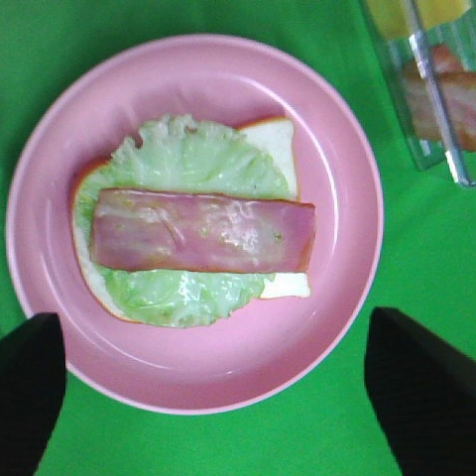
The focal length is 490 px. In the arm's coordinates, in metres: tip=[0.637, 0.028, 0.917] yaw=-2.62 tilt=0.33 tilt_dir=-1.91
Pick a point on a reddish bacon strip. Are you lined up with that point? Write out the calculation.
Reddish bacon strip: pixel (144, 230)
Going straight down, the gripper lands at: (140, 235)
Gap right in the picture ≈ 0.003 m
Gap up in the picture ≈ 0.003 m
Picture right, in the arm's axes = (cos(yaw), sin(yaw)) = (cos(-2.62), sin(-2.62)) = (-0.867, -0.498)
Picture up, in the arm's axes = (-sin(yaw), cos(yaw)) = (0.498, -0.867)
Move = gap right × picture right + gap up × picture up = 0.003 × (-0.867, -0.498) + 0.003 × (0.498, -0.867) = (-0.001, -0.004) m
Target = tip + move = (0.637, 0.028) + (-0.001, -0.004) = (0.636, 0.024) m
Distance to move = √((-0.001)² + (-0.004)²) = 0.004 m
Lined up (within 0.02 m)? 0.004 < 0.02, so yes
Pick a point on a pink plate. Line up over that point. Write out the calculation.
Pink plate: pixel (223, 366)
Going straight down, the gripper lands at: (140, 235)
Gap right in the picture ≈ 0.054 m
Gap up in the picture ≈ -0.089 m
Picture right, in the arm's axes = (cos(yaw), sin(yaw)) = (cos(-2.62), sin(-2.62)) = (-0.867, -0.498)
Picture up, in the arm's axes = (-sin(yaw), cos(yaw)) = (0.498, -0.867)
Move = gap right × picture right + gap up × picture up = 0.054 × (-0.867, -0.498) + (-0.089) × (0.498, -0.867) = (-0.091, 0.050) m
Target = tip + move = (0.637, 0.028) + (-0.091, 0.050) = (0.546, 0.078) m
Distance to move = √((-0.091)² + 0.050²) = 0.104 m
Lined up before the move (within 0.02 m)? 0.104 ≥ 0.02, so no
